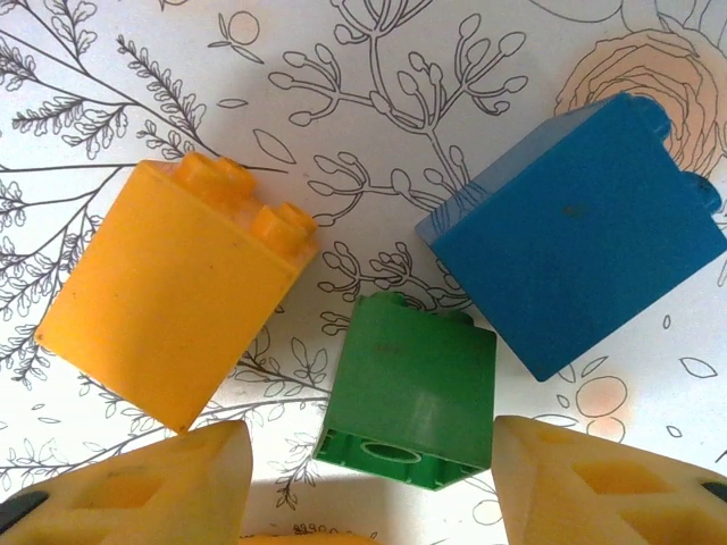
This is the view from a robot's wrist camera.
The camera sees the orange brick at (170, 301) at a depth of 7 cm.
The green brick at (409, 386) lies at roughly 8 cm from the camera.
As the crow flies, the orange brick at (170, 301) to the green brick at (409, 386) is 5 cm.
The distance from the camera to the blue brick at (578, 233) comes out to 7 cm.
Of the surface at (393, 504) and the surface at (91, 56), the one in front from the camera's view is the surface at (91, 56).
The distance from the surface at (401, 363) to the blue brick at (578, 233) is 4 cm.
